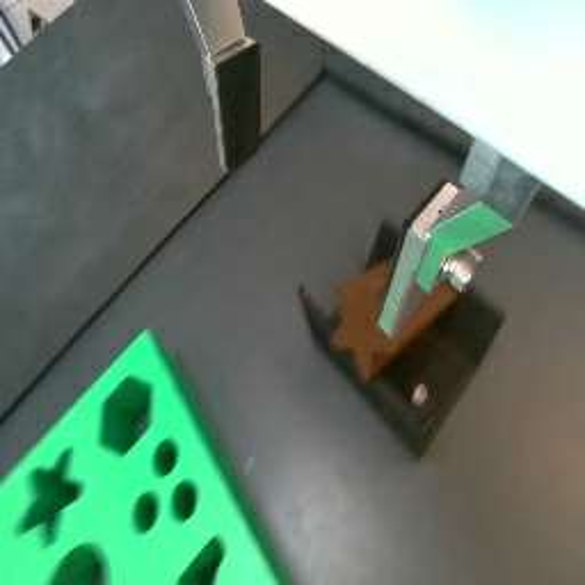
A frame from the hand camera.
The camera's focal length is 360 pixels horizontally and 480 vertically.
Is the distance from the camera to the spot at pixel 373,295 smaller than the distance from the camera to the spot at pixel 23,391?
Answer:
Yep
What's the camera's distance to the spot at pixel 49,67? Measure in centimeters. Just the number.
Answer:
38.3
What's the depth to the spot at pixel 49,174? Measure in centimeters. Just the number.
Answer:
39.1
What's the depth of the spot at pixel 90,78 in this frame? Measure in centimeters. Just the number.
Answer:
39.7
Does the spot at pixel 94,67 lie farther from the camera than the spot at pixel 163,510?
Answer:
Yep
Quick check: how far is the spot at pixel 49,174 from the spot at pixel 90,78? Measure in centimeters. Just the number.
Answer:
9.3
